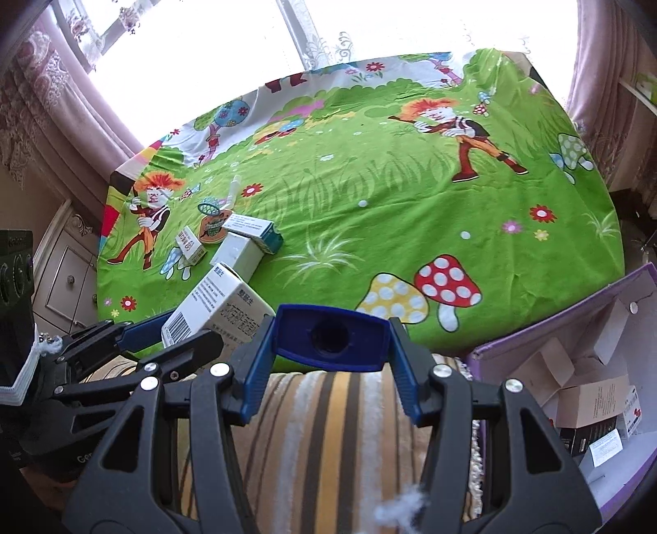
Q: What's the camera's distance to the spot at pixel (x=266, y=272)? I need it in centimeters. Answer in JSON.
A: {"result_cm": 27.8}
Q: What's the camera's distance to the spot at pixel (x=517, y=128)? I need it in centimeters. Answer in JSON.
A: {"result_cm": 26.8}
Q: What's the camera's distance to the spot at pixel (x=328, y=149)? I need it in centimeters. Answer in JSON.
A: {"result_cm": 37.9}
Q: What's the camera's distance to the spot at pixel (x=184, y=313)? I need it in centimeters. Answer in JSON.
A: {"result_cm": 14.3}
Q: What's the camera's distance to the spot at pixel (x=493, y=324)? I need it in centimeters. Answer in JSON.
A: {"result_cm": 17.7}
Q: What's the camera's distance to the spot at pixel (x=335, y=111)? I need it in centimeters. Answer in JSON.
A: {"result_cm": 46.1}
